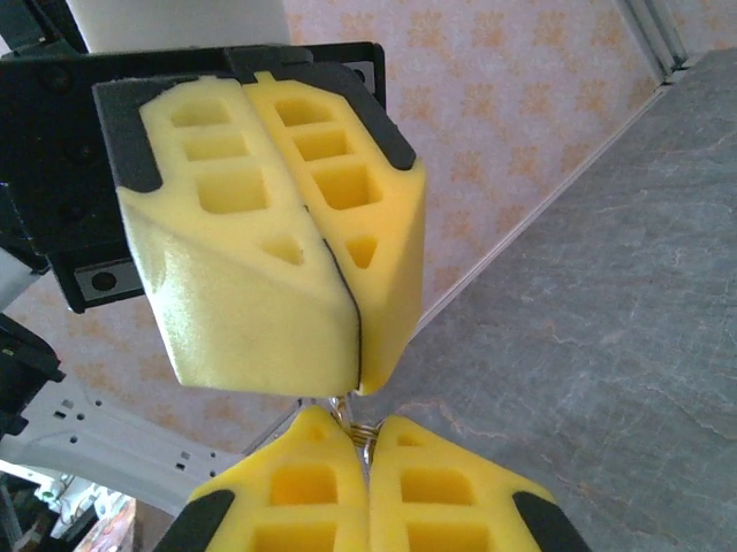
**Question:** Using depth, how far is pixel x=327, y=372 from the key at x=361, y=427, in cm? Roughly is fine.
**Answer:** roughly 3 centimeters

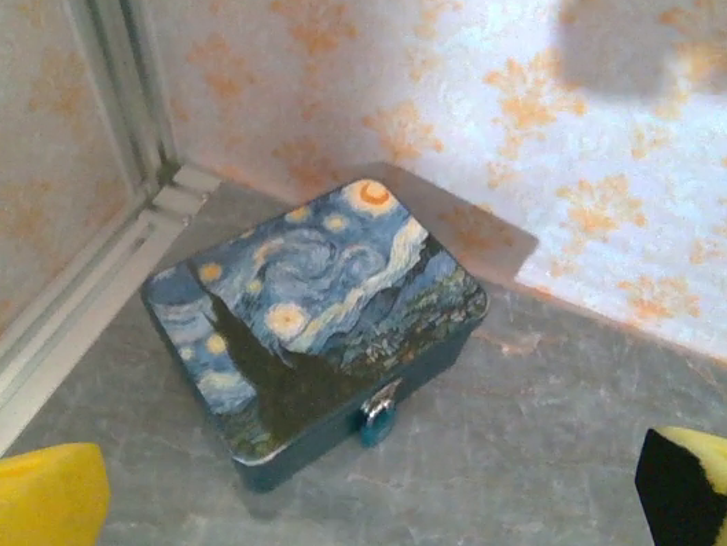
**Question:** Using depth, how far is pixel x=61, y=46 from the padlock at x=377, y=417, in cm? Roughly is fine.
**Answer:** roughly 32 centimeters

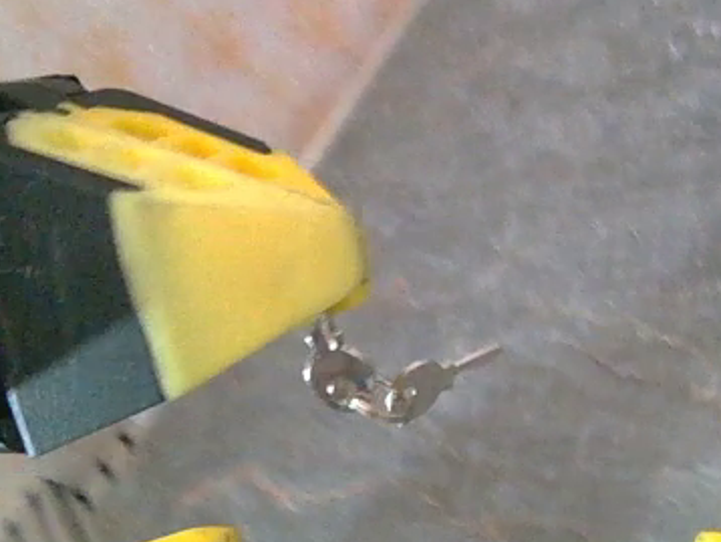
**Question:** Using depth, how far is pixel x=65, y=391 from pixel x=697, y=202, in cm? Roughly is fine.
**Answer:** roughly 33 centimeters

